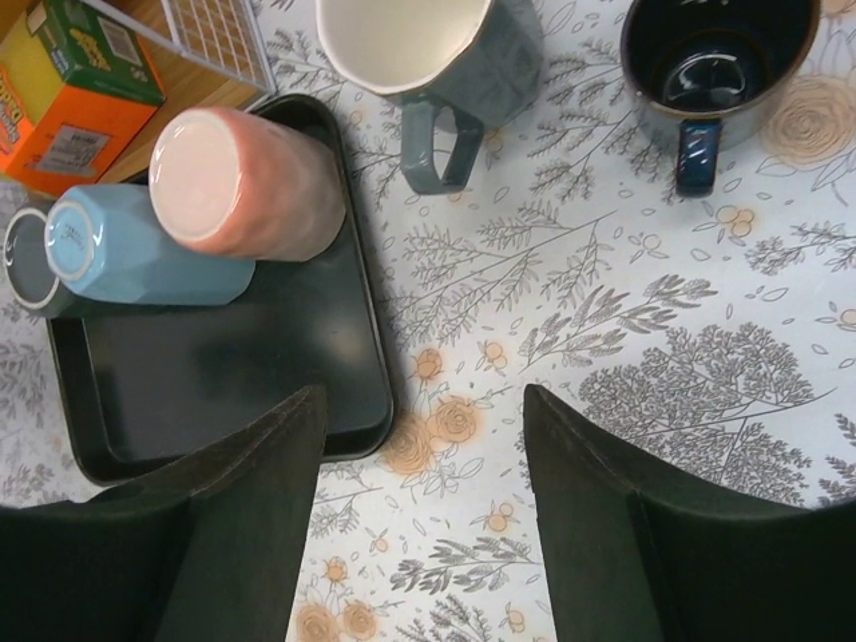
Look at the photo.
To find the pink ceramic mug in the image after spotting the handle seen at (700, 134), should I look left or right?
Left
To crop away whatever lies beyond the handle, on the side opposite the pink ceramic mug, which edge of the image would you trim, right or left?
Right
Would someone be mistaken to describe the handle as smaller than the pink ceramic mug?
No
Which of the handle or the pink ceramic mug would throw a shadow covering more area if both stood equally far from a single light?
The pink ceramic mug
